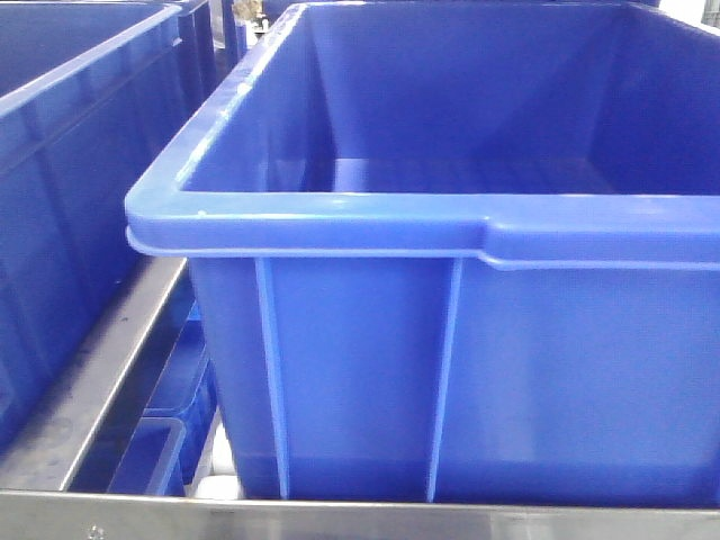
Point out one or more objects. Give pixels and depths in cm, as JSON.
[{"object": "large blue crate front", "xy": [502, 192], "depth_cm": 57.5}]
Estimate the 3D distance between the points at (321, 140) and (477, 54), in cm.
19.3
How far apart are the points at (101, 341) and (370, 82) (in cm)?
39.9
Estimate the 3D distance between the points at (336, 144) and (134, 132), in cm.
24.5
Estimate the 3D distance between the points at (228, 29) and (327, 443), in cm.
81.8
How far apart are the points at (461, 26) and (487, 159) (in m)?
0.146
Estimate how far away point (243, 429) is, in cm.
24.4
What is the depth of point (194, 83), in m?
0.642
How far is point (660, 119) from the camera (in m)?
0.477
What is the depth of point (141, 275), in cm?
40.7
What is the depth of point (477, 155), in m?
0.638
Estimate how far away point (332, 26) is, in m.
0.579
